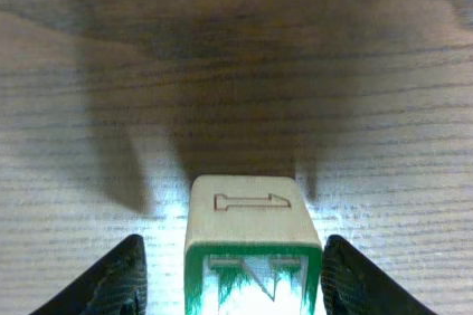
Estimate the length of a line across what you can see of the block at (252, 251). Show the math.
Actual size: about 2.9 cm
Edges: (185, 251), (321, 251)
Apparent size = 321 - 185 = 136 px
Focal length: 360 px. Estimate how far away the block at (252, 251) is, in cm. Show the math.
Distance from the camera = focal length * actual size / apparent size = 360 * 2.9 / 136 = 7.7 cm
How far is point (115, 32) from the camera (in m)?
0.090
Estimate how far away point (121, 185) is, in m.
0.104
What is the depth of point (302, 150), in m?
0.102
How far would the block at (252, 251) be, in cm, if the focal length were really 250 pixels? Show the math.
Distance from the camera = focal length * actual size / apparent size = 250 * 2.9 / 136 = 5.3 cm
